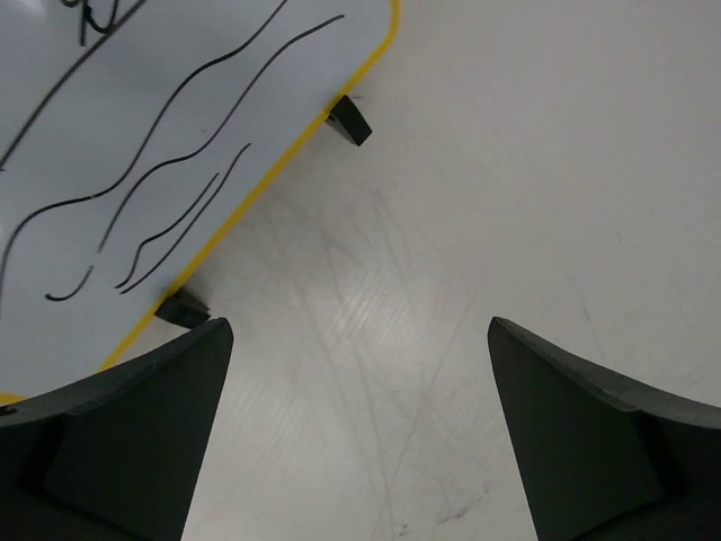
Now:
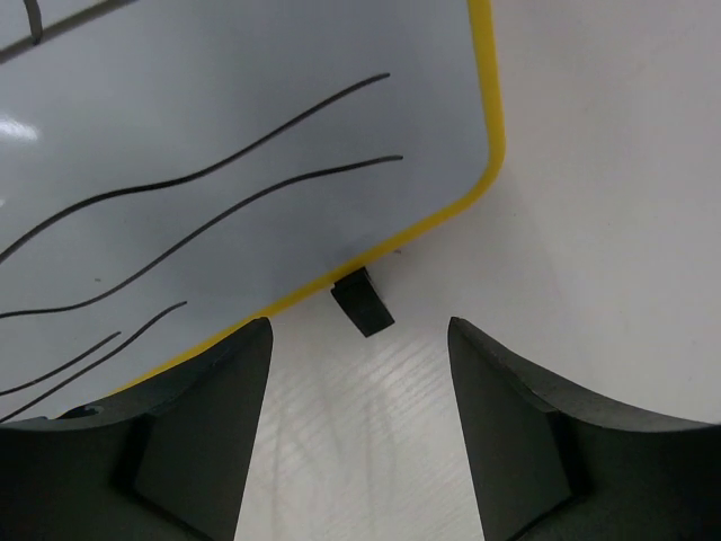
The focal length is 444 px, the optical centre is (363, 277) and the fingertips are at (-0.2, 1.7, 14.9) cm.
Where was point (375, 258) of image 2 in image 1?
[351, 88]
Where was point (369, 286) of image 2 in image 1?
[353, 106]
